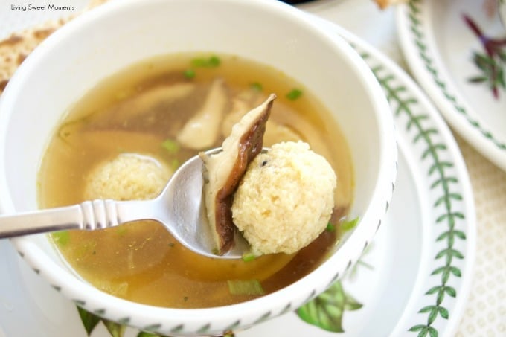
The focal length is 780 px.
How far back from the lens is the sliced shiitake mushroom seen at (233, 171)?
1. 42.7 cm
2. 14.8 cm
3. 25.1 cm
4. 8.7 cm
3. 25.1 cm
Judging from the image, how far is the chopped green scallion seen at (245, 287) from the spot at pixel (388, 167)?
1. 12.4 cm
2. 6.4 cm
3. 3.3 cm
2. 6.4 cm
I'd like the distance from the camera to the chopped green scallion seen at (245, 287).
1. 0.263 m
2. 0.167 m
1. 0.263 m
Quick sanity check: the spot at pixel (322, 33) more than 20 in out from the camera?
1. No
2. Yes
1. No
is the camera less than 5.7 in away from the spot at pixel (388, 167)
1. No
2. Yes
1. No
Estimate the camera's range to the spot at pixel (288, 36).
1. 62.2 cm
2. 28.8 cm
2. 28.8 cm
